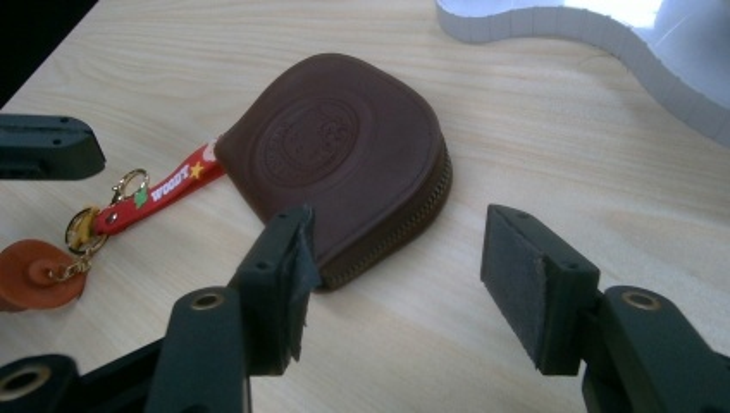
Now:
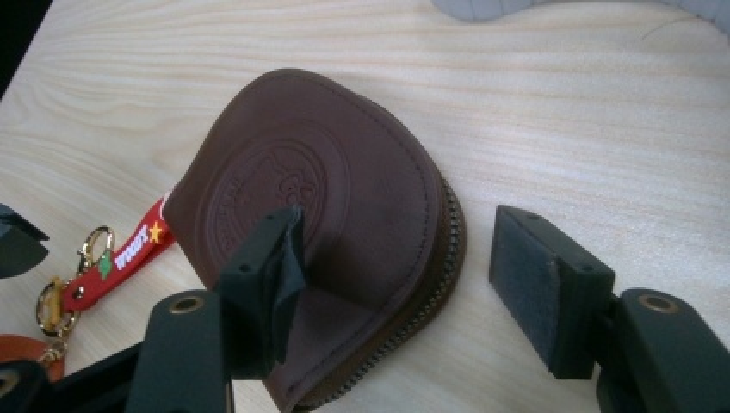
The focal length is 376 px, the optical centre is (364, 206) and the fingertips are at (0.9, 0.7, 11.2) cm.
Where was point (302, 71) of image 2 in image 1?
[344, 56]
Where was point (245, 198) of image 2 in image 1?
[291, 136]
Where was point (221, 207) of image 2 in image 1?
[270, 141]
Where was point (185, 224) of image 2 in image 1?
[235, 154]
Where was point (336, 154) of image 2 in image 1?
[368, 108]
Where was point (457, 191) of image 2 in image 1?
[450, 149]
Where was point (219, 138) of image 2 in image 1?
[271, 96]
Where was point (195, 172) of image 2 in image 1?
[247, 120]
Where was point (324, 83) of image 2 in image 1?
[363, 65]
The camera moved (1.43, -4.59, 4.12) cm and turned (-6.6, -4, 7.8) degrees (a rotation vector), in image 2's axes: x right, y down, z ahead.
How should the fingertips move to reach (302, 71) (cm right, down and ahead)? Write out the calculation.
Match in image 1: (344, 56)
Lens distortion: small
Without the rotation = (344, 56) rotated by (6.6, 4, -7.8) degrees = (346, 6)
Disparity in y = 6 - 71 = -65 px
Pixels from centre = 6 - 206 = -200 px
Depth = (focal length * move down - pixels from centre * move ahead) / disparity = (376 * (-4.59) - (-200) * 4.12) / (-65) = (-1725.84 - (-824)) / (-65) = -901.84 / (-65) = 13.9 cm
Right of the camera = (x - centre x) * depth / focal length = (302 - 364) * 13.9 / 376 = -2.3 cm
Down from the camera = (y - centre y) * depth / focal length = (71 - 206) * 13.9 / 376 = -5.0 cm
Offset = (right, down, depth) - fingertips = (-2.3, -5.0, 13.9) - (0.9, 0.7, 11.2) = (-3.2, -5.7, 2.7) cm
Would the fingertips close on that exact spot? no
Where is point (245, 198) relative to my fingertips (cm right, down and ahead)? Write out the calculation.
Match in image 1: (291, 136)
Lens distortion: small
Without the rotation = (291, 136) rotated by (6.6, 4, -7.8) degrees = (304, 100)
Disparity in y = 100 - 198 = -98 px
Pixels from centre = 100 - 206 = -106 px
Depth = (focal length * move down - pixels from centre * move ahead) / disparity = (376 * (-4.59) - (-106) * 4.12) / (-98) = (-1725.84 - (-436.72)) / (-98) = -1289.12 / (-98) = 13.2 cm
Right of the camera = (x - centre x) * depth / focal length = (245 - 364) * 13.2 / 376 = -4.2 cm
Down from the camera = (y - centre y) * depth / focal length = (198 - 206) * 13.2 / 376 = -0.3 cm
Offset = (right, down, depth) - fingertips = (-4.2, -0.3, 13.2) - (0.9, 0.7, 11.2) = (-5.1, -1.0, 2.0) cm
Would the fingertips close on that exact spot? no
